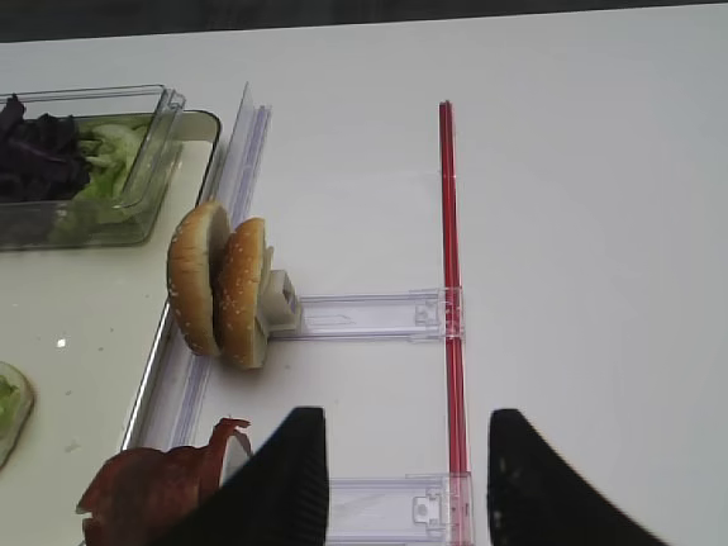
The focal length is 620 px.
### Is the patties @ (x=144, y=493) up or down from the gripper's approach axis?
Down.

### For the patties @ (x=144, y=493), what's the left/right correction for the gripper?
Left: 12.3 cm.

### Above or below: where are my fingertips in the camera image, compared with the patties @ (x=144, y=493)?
Above.

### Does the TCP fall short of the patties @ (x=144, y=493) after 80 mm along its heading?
Yes.

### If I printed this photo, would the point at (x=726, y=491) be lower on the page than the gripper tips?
Yes.

